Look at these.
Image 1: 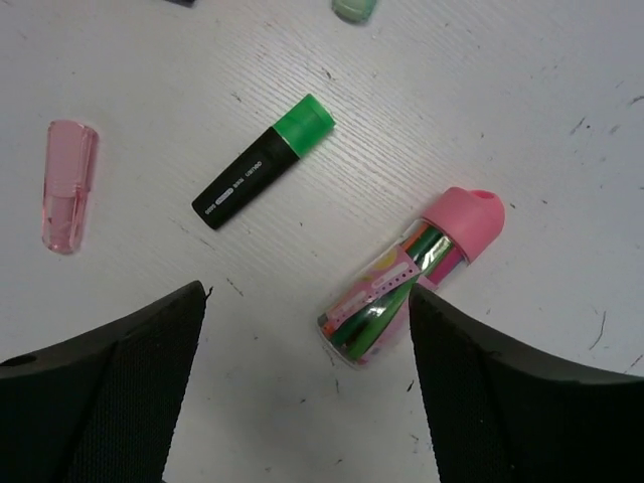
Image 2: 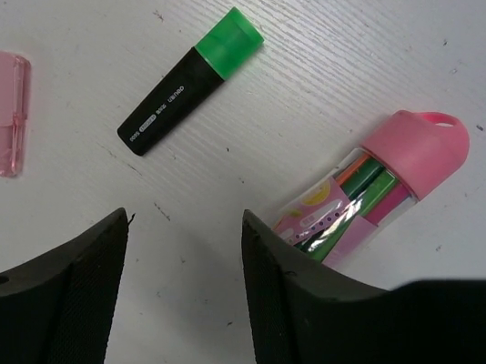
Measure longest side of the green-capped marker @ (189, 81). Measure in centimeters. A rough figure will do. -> ~10 cm
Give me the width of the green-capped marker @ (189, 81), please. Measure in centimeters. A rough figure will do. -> ~3 cm
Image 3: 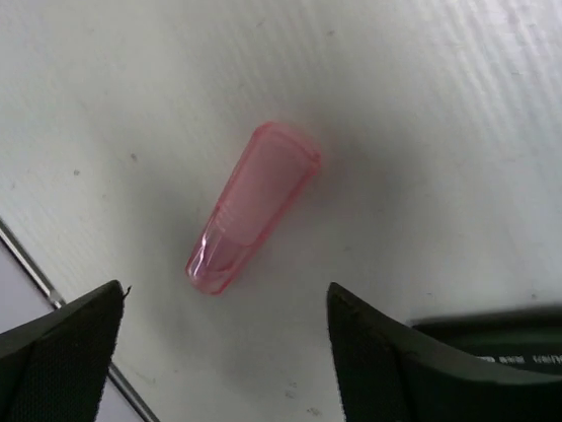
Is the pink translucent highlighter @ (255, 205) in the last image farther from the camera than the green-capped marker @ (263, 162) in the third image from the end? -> Nope
